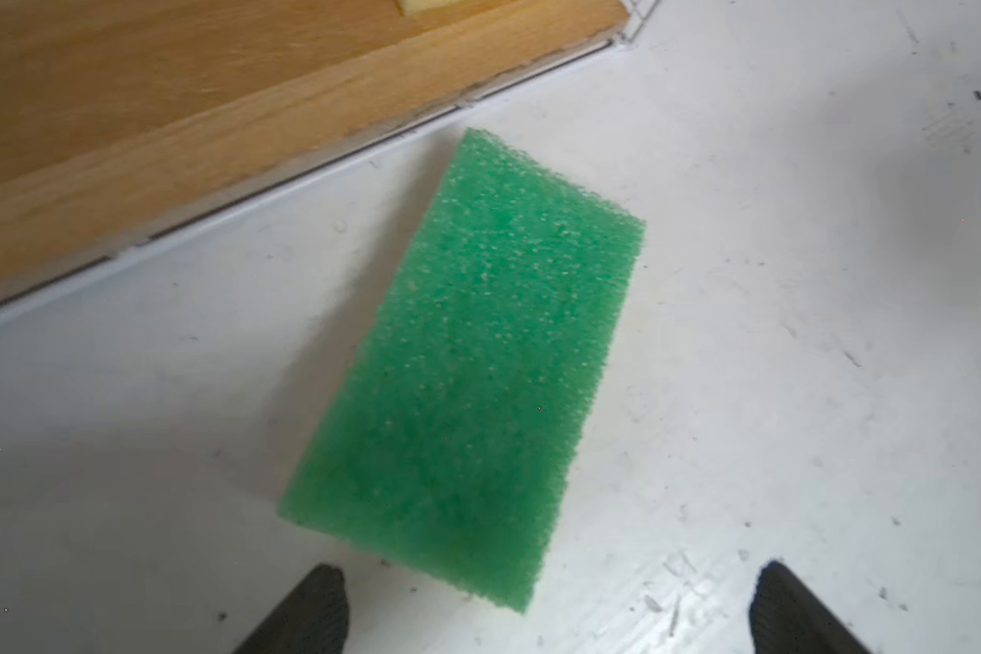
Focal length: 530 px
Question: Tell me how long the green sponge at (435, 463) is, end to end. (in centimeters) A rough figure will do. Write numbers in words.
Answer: eleven centimetres

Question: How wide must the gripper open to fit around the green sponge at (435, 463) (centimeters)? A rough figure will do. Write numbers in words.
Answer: seven centimetres

